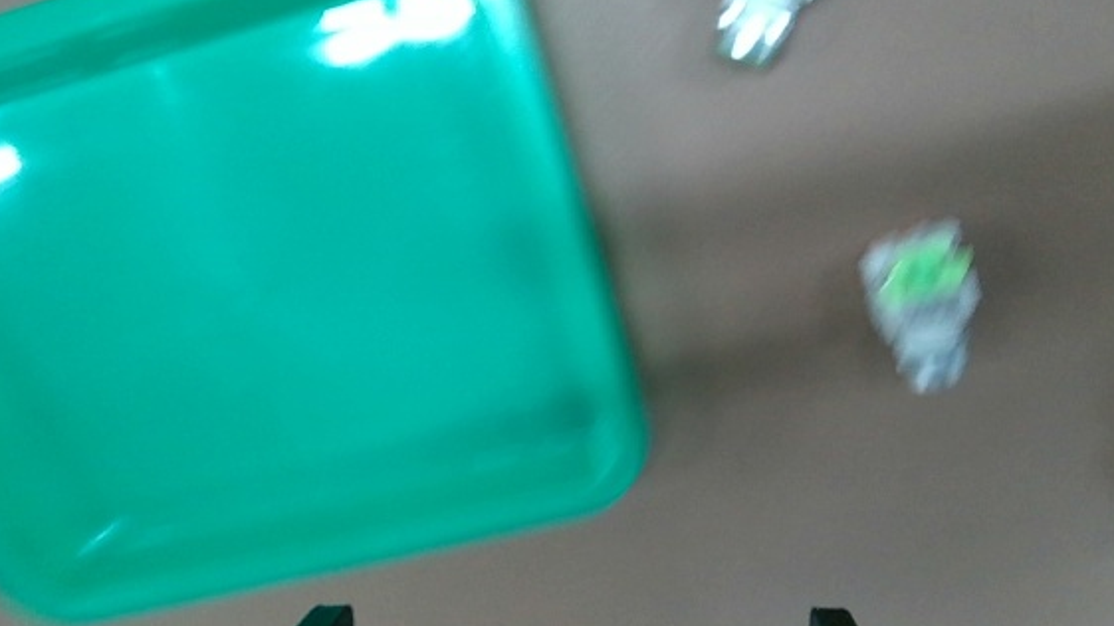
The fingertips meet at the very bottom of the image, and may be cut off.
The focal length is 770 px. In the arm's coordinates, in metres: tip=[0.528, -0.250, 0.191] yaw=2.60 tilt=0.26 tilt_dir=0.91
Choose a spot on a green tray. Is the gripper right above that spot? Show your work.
Green tray: pixel (292, 284)
Spot straight below the gripper: (620, 338)
Error right in the image ≈ -0.153 m
Error up in the image ≈ 0.019 m
Image right, in the arm's axes = (cos(yaw), sin(yaw)) = (cos(2.60), sin(2.60)) = (-0.857, 0.516)
Image up, in the arm's axes = (-sin(yaw), cos(yaw)) = (-0.516, -0.857)
Move = error right · image right + error up · image up = -0.153 · (-0.857, 0.516) + 0.019 · (-0.516, -0.857) = (0.121, -0.095) m
New position = tip + move = (0.528, -0.250) + (0.121, -0.095) = (0.649, -0.345) m
Distance to move = √(0.121² + (-0.095)²) = 0.154 m
Lined up (within 0.02 m)? 0.154 ≥ 0.02, so no
